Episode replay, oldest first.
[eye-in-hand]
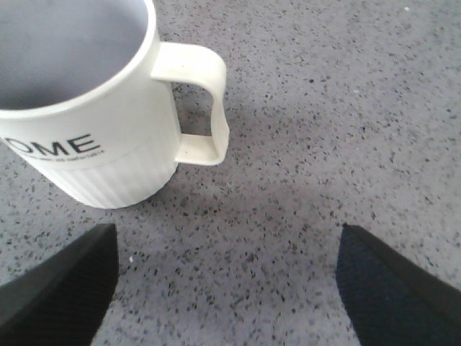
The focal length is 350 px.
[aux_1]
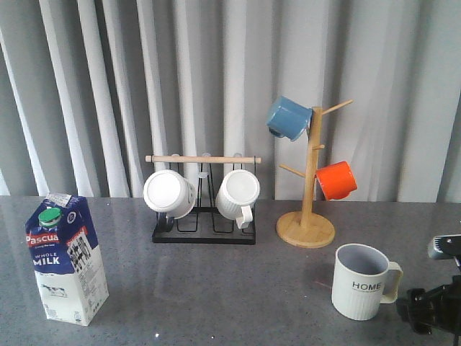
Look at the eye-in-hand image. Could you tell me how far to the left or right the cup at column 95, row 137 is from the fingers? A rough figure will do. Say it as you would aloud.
Left five centimetres
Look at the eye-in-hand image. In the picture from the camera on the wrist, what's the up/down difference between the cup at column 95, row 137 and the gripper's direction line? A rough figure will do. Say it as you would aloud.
Up three centimetres
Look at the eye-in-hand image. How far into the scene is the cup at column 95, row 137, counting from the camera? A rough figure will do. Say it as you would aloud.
Thirteen centimetres
